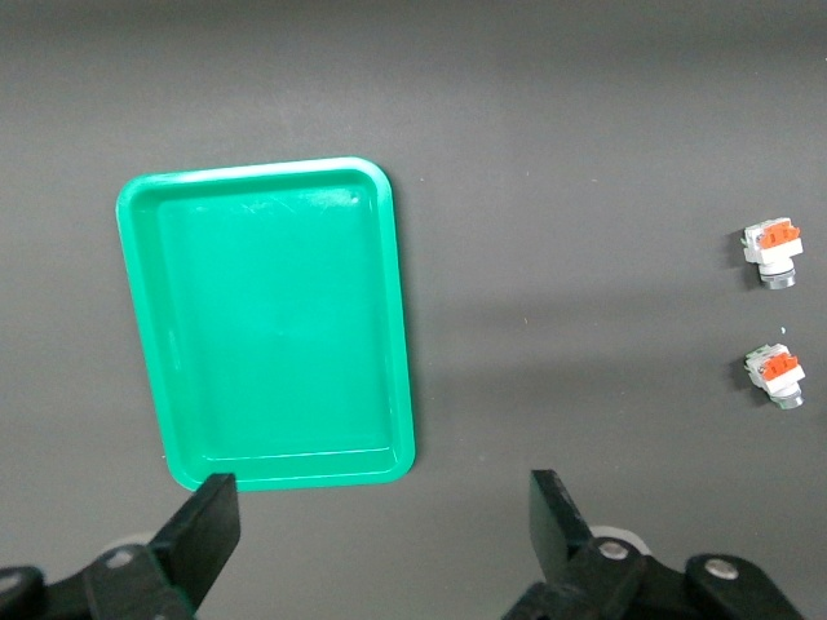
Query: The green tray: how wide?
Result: 266 mm wide.
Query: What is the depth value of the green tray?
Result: I'd say 523 mm.
